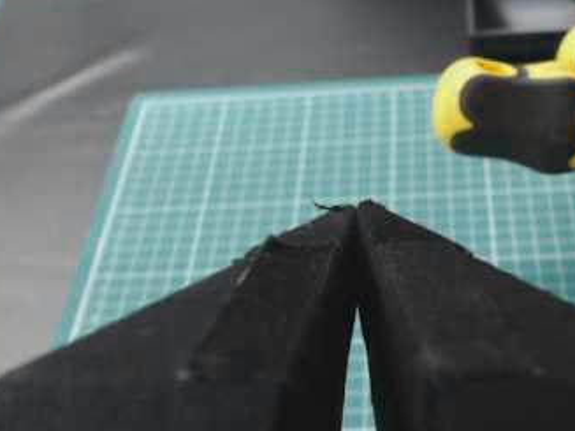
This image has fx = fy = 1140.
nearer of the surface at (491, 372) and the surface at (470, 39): surface at (491, 372)
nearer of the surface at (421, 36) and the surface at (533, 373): surface at (533, 373)
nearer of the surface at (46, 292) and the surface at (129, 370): surface at (129, 370)
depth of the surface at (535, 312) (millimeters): 97
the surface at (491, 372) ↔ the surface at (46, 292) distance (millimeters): 494
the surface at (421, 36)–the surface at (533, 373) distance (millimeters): 608
